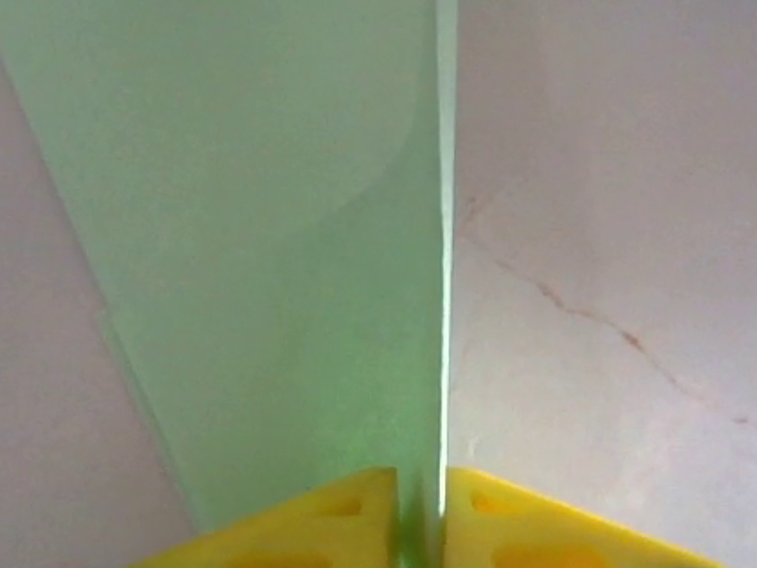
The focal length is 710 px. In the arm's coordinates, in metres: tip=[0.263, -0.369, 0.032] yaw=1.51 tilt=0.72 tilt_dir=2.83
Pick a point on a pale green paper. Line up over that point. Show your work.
Pale green paper: at (278, 134)
Where the gripper would land: (398, 493)
Offset right in the image ≈ -0.019 m
Offset up in the image ≈ 0.056 m
Image right, in the arm's axes = (cos(yaw), sin(yaw)) = (cos(1.51), sin(1.51)) = (0.061, 0.998)
Image up, in the arm's axes = (-sin(yaw), cos(yaw)) = (-0.998, 0.061)
Move = offset right × image right + offset up × image up = -0.019 × (0.061, 0.998) + 0.056 × (-0.998, 0.061) = (-0.057, -0.016) m
Target = tip + move = (0.263, -0.369) + (-0.057, -0.016) = (0.206, -0.385) m
Length of the move = √((-0.057)² + (-0.016)²) = 0.059 m
Lined up to begin with (within 0.02 m)? 0.059 ≥ 0.02, so no
